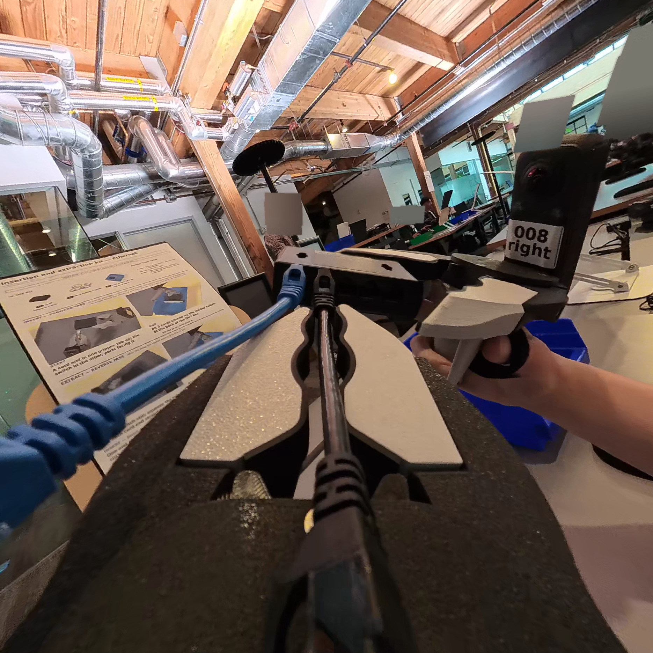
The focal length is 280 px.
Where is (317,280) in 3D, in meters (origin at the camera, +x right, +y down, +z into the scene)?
(-0.005, -0.024, 0.148)

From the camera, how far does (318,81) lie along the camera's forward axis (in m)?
4.21

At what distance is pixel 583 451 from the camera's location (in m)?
0.35

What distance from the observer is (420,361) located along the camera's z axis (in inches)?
3.72

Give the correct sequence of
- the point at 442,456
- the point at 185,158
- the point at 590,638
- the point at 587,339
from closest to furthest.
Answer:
the point at 590,638 < the point at 442,456 < the point at 587,339 < the point at 185,158

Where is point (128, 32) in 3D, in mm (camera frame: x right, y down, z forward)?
(-1695, -2506, 2407)

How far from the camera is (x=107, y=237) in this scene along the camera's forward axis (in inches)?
136.62

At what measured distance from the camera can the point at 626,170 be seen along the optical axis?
1.74 metres

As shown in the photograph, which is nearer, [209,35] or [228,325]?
[228,325]

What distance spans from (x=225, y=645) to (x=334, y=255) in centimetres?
16.1

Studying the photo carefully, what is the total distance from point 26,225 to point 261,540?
5045 millimetres

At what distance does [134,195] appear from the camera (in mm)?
3191

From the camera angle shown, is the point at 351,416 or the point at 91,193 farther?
the point at 91,193

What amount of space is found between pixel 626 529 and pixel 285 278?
1.275ft

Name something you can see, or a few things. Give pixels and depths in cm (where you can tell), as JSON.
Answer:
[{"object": "blue cord", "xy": [214, 351]}, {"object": "instruction board", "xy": [98, 318], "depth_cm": 45.6}, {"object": "black switch", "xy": [352, 268], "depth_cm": 16.1}, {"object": "black ethernet cord", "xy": [330, 384]}]

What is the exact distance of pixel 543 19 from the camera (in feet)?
13.26

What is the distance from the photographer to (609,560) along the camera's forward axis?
249 millimetres

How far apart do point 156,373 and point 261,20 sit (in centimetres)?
415.6
